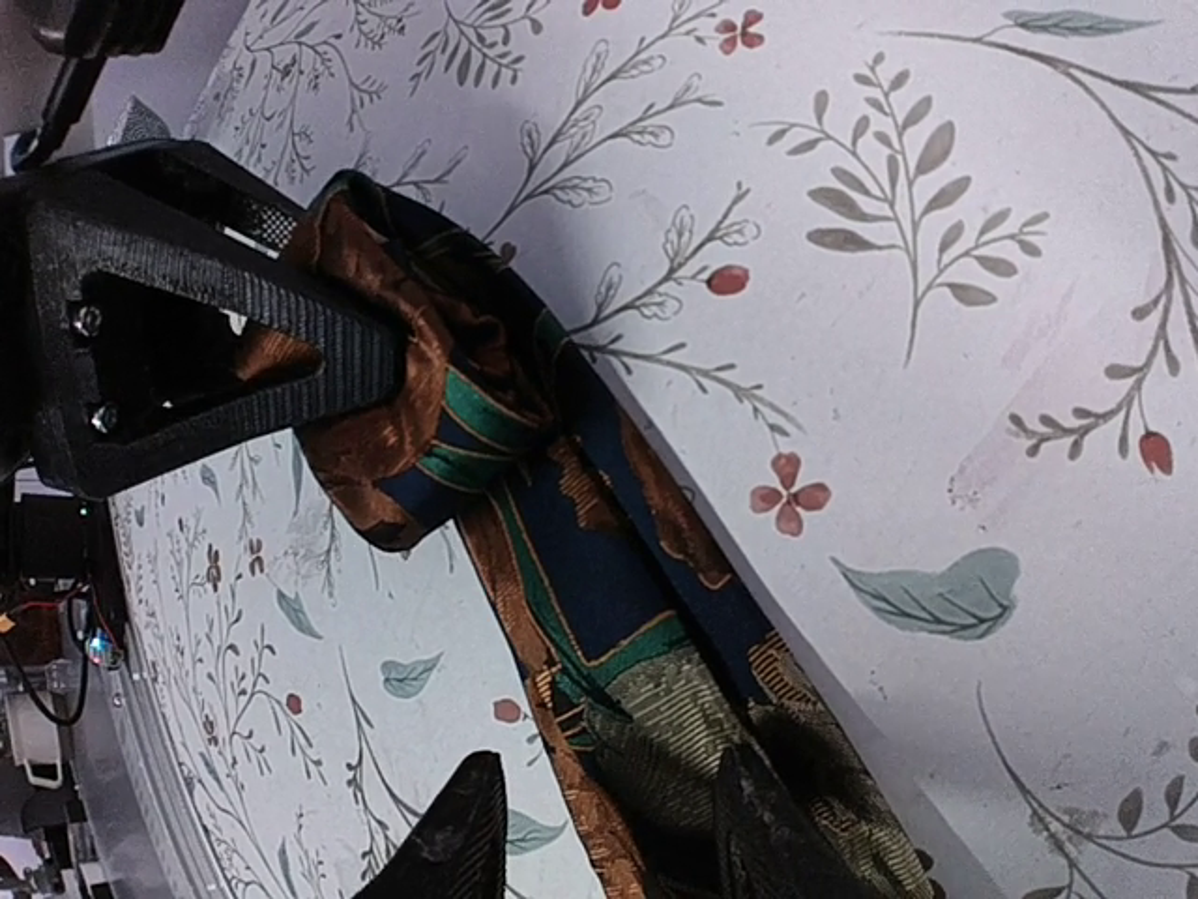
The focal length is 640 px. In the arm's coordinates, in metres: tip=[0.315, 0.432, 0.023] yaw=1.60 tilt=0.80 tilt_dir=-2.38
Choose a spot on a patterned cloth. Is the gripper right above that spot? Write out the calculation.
Patterned cloth: at (656, 665)
Spot straight below the gripper: (638, 755)
Gap right in the picture ≈ 0.003 m
Gap up in the picture ≈ 0.016 m
Picture right, in the arm's axes = (cos(yaw), sin(yaw)) = (cos(1.60), sin(1.60)) = (-0.029, 1.000)
Picture up, in the arm's axes = (-sin(yaw), cos(yaw)) = (-1.000, -0.029)
Move = gap right * picture right + gap up * picture up = 0.003 * (-0.029, 1.000) + 0.016 * (-1.000, -0.029) = (-0.016, 0.003) m
New position = tip + move = (0.315, 0.432) + (-0.016, 0.003) = (0.299, 0.435) m
Length of the move = sqrt((-0.016)^2 + 0.003^2) = 0.016 m
Lined up (within 0.02 m)? 0.016 < 0.02, so yes
